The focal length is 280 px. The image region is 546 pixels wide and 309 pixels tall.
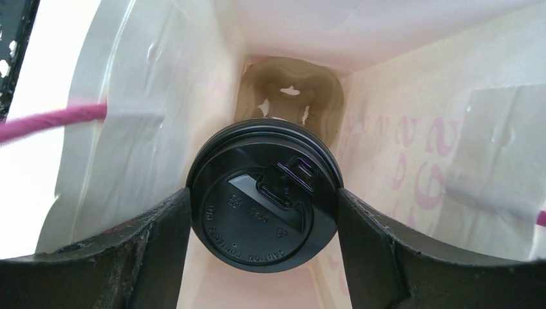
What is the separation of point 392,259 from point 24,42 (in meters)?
0.286

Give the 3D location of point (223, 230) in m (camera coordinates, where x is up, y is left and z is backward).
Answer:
(-0.038, 0.025, -0.143)

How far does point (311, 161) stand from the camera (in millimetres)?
133

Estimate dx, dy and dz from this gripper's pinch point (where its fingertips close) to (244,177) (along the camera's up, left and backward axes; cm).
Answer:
(1.0, 1.0, 1.2)

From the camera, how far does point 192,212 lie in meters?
0.140

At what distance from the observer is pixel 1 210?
22.2cm

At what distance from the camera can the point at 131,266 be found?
78mm

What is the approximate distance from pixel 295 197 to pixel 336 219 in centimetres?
2.6

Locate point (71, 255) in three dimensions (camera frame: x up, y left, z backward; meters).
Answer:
(-0.023, 0.047, -0.064)

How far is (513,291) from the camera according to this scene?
45mm

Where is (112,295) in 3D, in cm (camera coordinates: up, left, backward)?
(-3.5, 4.0, -6.8)

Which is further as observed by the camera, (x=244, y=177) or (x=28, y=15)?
(x=28, y=15)

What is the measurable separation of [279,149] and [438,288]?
0.088m

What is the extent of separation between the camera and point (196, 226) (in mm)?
142

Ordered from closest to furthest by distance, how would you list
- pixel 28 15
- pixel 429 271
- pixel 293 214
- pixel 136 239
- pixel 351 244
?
pixel 429 271 < pixel 136 239 < pixel 351 244 < pixel 293 214 < pixel 28 15

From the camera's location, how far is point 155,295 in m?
0.094

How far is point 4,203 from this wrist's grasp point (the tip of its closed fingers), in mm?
227

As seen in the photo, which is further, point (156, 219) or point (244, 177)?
point (244, 177)

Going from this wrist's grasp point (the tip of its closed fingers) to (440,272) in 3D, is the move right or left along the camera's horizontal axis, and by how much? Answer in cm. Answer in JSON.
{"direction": "right", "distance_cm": 3.9}

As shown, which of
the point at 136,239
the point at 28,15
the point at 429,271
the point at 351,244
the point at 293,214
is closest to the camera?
the point at 429,271

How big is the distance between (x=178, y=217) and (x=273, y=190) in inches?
1.81

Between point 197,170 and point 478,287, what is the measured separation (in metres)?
0.119

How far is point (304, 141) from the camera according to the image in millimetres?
140

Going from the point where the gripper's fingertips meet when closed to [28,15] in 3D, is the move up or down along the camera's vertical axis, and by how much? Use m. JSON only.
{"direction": "up", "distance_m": 0.127}

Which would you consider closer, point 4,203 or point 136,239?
point 136,239

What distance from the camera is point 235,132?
14.0cm

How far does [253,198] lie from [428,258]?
3.44 inches
